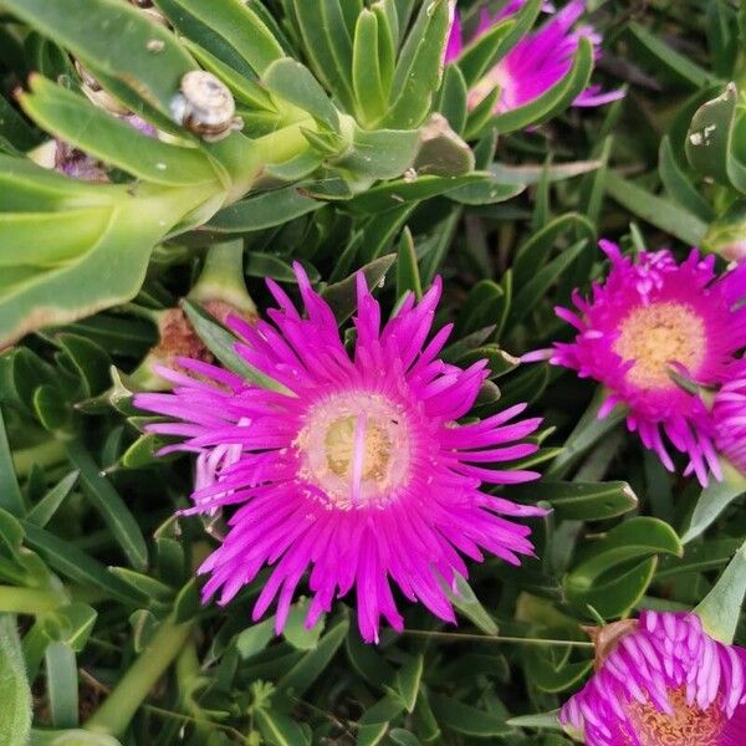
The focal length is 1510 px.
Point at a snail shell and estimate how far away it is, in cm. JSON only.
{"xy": [205, 106], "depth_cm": 27.4}
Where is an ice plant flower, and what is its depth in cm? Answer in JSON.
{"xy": [348, 459], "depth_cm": 34.8}
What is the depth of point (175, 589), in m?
0.364
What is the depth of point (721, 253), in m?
0.376
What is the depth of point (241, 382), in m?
0.327
